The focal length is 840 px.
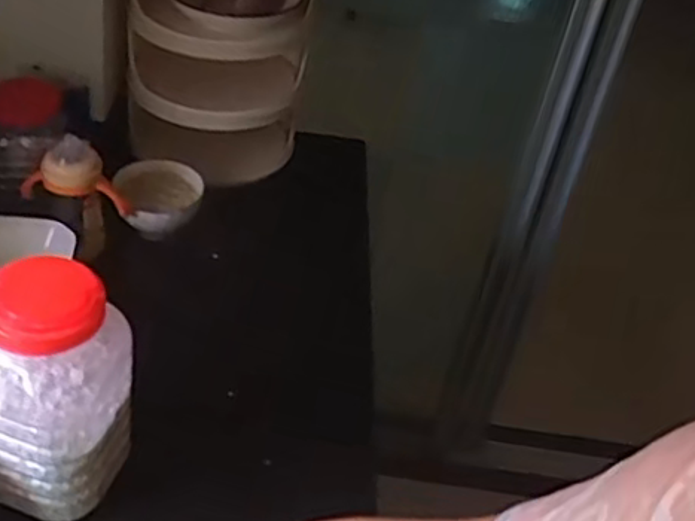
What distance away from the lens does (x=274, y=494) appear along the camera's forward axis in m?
1.724

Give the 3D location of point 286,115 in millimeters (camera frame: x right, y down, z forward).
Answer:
(-86, -206, 1179)

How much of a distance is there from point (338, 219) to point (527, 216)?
16.28 inches

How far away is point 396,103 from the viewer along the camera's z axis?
1326 mm

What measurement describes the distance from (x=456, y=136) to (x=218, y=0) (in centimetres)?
56.1

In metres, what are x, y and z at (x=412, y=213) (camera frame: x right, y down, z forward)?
(0.115, -0.086, 1.532)

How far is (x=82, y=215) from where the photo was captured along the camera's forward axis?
0.948 metres

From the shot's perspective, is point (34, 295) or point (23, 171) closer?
point (34, 295)

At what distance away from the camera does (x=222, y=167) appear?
115.3 centimetres

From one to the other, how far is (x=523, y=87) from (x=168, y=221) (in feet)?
2.494

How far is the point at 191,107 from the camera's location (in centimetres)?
107.5

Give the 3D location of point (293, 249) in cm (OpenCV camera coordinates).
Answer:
(-9.7, -2.1, 151.4)

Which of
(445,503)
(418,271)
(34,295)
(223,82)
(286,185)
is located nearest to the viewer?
(34,295)

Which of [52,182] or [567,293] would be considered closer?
[52,182]

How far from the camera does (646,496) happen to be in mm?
338

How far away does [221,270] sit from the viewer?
1.510 m

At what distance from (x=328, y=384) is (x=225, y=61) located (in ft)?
2.732

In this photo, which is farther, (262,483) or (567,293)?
(567,293)

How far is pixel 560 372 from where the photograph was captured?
78.66 inches

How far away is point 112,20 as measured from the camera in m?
1.022

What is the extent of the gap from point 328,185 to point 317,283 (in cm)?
22.5

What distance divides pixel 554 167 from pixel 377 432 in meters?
0.648

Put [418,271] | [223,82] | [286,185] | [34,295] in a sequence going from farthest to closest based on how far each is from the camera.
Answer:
[418,271]
[286,185]
[223,82]
[34,295]
